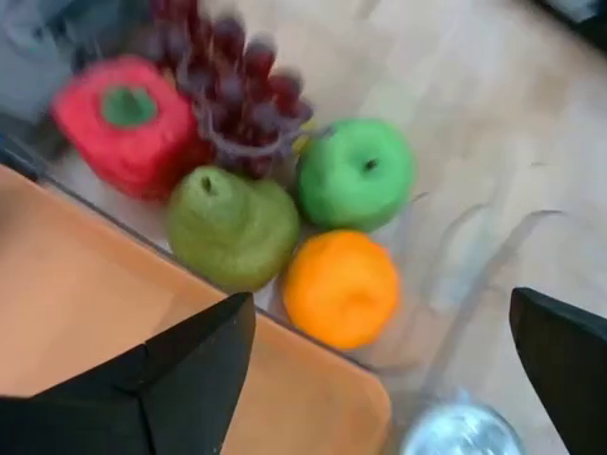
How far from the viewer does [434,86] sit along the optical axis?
0.36 m

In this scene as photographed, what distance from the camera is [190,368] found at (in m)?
0.07

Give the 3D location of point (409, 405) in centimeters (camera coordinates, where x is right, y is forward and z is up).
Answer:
(7.4, 27.9, -12.5)

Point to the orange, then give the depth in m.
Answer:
(339, 290), 0.220 m

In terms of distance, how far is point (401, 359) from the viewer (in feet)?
0.94

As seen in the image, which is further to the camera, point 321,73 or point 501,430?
point 321,73

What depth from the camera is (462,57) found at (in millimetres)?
372

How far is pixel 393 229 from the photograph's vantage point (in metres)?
0.31

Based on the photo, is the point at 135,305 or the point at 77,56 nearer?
the point at 77,56

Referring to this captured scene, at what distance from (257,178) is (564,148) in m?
0.32

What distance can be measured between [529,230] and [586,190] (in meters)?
0.09

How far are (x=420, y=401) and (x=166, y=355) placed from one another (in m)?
0.26

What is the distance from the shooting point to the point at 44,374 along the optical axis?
0.24 m

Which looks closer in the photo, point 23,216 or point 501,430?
point 501,430

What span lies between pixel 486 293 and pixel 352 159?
167 mm

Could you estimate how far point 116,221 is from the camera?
272 mm

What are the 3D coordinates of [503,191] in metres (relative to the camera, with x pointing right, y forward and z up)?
(0.175, 0.342, 0.032)

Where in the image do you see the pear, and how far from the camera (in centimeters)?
[234, 230], 21.5 centimeters

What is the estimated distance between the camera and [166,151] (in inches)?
8.34
